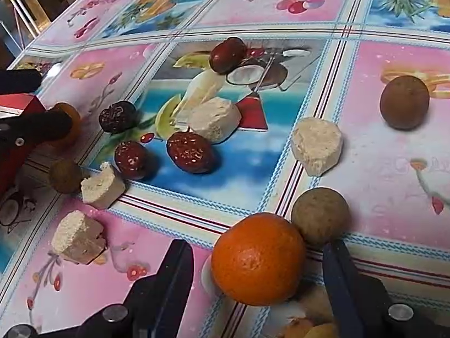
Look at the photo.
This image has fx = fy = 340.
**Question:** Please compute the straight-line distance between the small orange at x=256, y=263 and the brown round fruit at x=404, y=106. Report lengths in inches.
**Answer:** 4 inches

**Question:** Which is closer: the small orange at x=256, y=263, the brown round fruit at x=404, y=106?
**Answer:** the small orange

